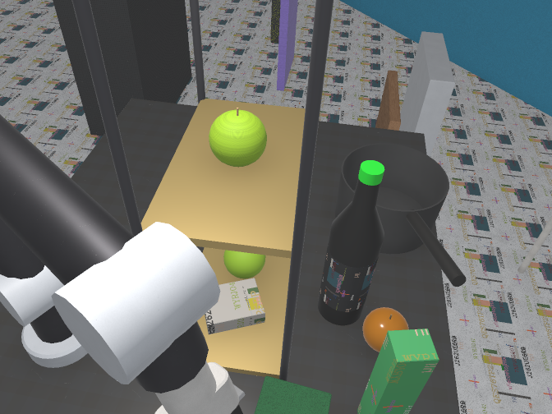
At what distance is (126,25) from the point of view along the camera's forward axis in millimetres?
2215

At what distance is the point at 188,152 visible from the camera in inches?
23.78

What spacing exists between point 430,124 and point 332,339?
166.6 cm

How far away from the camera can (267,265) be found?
32.54 inches

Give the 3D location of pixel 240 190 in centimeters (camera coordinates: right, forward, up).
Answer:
(-4.3, 55.3, 1.9)

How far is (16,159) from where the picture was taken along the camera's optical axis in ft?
1.213

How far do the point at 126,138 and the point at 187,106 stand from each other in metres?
0.198

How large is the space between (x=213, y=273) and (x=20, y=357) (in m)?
0.524

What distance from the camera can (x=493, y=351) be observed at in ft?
5.895

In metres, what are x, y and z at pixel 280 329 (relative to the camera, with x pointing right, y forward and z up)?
(0.007, 0.733, -0.195)

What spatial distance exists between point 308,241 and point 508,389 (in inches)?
49.87

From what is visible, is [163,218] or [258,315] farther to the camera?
[258,315]

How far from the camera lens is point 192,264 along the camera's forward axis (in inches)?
12.90

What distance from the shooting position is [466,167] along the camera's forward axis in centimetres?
264.0

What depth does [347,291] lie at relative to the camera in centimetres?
69.3

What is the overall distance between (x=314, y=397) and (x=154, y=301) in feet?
1.311

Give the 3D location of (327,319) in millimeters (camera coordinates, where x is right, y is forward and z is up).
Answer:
(84, 760, -185)

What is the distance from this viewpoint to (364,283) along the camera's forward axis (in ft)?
2.257

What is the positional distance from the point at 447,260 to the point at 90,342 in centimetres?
53.0
